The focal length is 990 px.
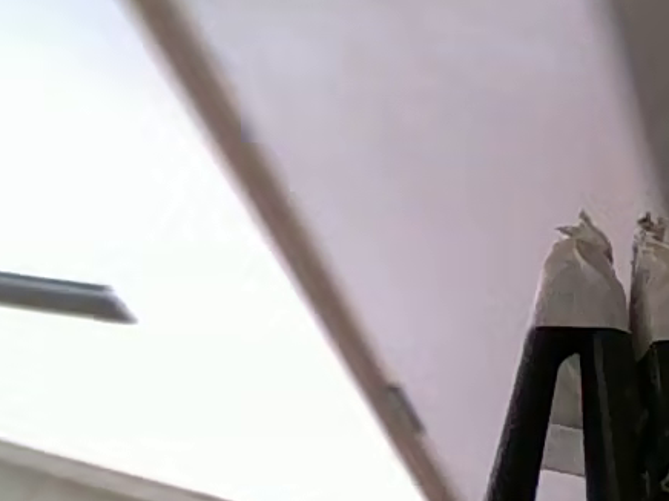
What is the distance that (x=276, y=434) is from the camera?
1.622 m

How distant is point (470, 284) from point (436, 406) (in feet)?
0.958

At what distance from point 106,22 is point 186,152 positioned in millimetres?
165

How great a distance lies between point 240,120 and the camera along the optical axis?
45.33 inches

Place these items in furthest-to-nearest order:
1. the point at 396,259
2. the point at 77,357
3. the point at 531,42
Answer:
the point at 77,357
the point at 396,259
the point at 531,42

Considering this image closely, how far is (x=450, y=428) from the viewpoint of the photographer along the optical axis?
1.384m

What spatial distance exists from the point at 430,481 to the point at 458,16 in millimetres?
836

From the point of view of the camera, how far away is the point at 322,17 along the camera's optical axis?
3.183 ft

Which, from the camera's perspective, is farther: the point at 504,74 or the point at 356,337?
the point at 356,337

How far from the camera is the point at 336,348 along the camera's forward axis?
1.333m

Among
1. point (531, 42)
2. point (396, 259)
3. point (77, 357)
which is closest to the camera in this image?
point (531, 42)

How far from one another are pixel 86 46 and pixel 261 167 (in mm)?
222

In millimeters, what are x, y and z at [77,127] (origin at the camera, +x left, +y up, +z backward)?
(299, 146, -1292)

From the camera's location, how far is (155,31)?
1.087 m

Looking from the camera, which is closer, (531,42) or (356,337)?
(531,42)

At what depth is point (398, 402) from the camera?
1.407 meters

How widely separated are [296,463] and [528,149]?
2.908ft

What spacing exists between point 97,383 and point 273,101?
37.40 inches

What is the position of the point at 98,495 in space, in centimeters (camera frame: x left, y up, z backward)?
(49.7, -53.5, -227.6)

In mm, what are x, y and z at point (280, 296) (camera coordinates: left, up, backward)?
(64, -60, -1319)

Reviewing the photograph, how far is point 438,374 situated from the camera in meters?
1.298

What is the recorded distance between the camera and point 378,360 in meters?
1.366
